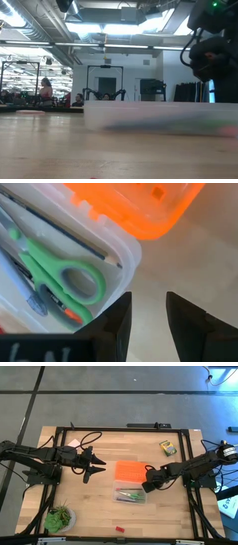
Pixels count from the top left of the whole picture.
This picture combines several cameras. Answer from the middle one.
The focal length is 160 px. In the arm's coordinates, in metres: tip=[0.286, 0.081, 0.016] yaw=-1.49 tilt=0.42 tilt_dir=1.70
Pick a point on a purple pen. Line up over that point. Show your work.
Purple pen: at (12, 268)
Where the gripper would land: (162, 284)
Offset right in the picture ≈ -0.153 m
Offset up in the picture ≈ -0.001 m
Picture right, in the arm's axes = (cos(yaw), sin(yaw)) = (cos(-1.49), sin(-1.49)) = (0.081, -0.997)
Picture up, in the arm's axes = (-sin(yaw), cos(yaw)) = (0.997, 0.081)
Move = offset right * picture right + offset up * picture up = -0.153 * (0.081, -0.997) + (-0.001) * (0.997, 0.081) = (-0.013, 0.152) m
Target = tip + move = (0.286, 0.081) + (-0.013, 0.152) = (0.273, 0.233) m
Length of the move = sqrt((-0.013)^2 + 0.152^2) = 0.153 m
Lined up before moving (within 0.02 m)? 0.153 >= 0.02, so no
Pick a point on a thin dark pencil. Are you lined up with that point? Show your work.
Thin dark pencil: at (67, 232)
Where the gripper would land: (162, 284)
Offset right in the picture ≈ -0.081 m
Offset up in the picture ≈ 0.039 m
Picture right, in the arm's axes = (cos(yaw), sin(yaw)) = (cos(-1.49), sin(-1.49)) = (0.081, -0.997)
Picture up, in the arm's axes = (-sin(yaw), cos(yaw)) = (0.997, 0.081)
Move = offset right * picture right + offset up * picture up = -0.081 * (0.081, -0.997) + 0.039 * (0.997, 0.081) = (0.032, 0.084) m
Target = tip + move = (0.286, 0.081) + (0.032, 0.084) = (0.318, 0.165) m
Length of the move = sqrt(0.032^2 + 0.084^2) = 0.090 m
Lined up (within 0.02 m)? 0.090 >= 0.02, so no
